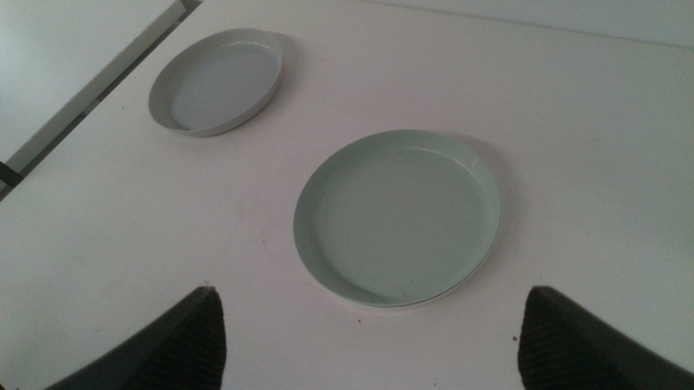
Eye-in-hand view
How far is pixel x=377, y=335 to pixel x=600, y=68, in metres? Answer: 0.343
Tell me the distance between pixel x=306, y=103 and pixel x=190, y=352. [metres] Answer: 0.505
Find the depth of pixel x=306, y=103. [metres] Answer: 0.581
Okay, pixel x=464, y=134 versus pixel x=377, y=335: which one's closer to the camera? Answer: pixel x=377, y=335
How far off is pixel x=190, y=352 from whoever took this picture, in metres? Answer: 0.096
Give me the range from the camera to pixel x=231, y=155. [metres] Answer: 0.566
